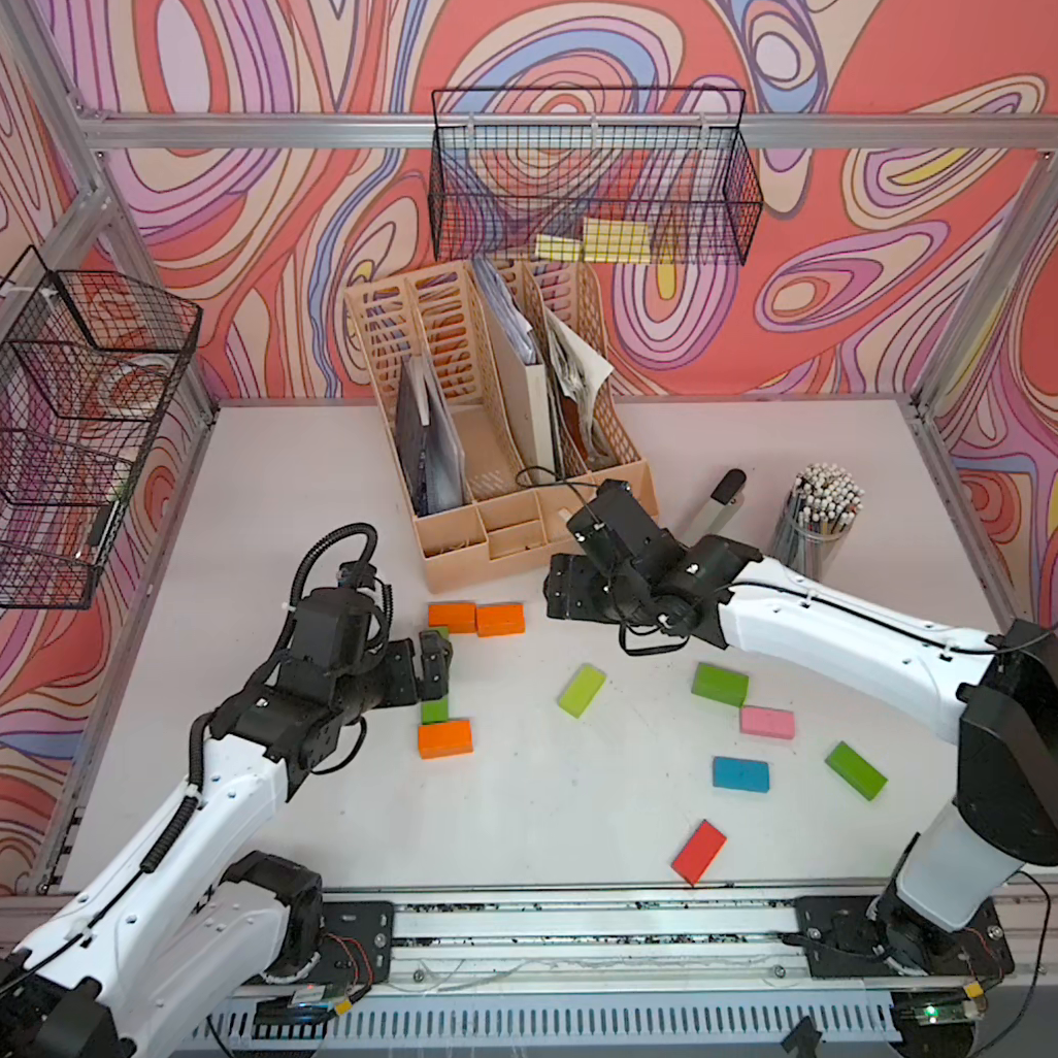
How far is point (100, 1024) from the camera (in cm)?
39.1
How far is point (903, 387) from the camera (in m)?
1.269
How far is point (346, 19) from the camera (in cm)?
84.2
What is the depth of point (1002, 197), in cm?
100.3
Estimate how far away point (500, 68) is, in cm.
88.9
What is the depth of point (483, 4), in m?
0.834
